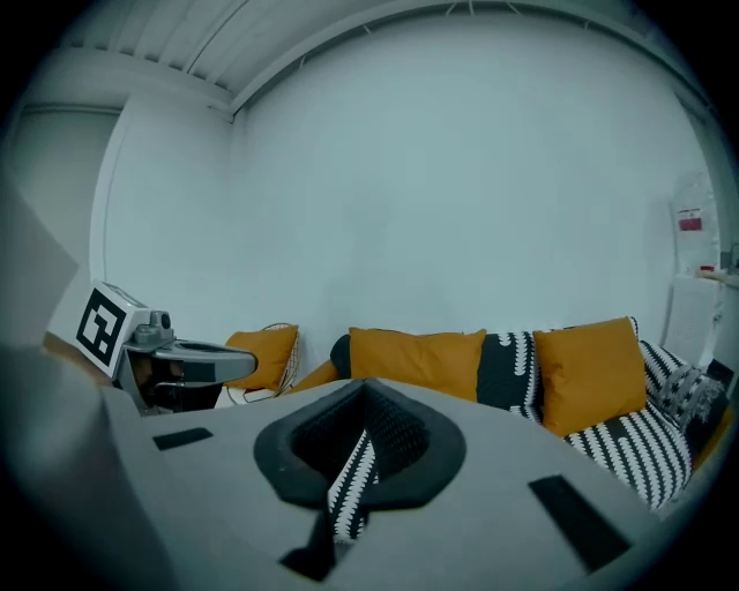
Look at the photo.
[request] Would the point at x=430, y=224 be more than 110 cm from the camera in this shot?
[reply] no
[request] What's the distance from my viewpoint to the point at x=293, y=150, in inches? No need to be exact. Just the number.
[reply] 35
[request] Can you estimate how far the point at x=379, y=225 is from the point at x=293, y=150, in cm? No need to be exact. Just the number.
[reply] 80
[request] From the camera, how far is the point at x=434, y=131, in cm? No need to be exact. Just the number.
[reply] 59
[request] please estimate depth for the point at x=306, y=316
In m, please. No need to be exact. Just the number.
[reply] 1.00
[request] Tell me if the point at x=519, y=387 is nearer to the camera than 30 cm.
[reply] no
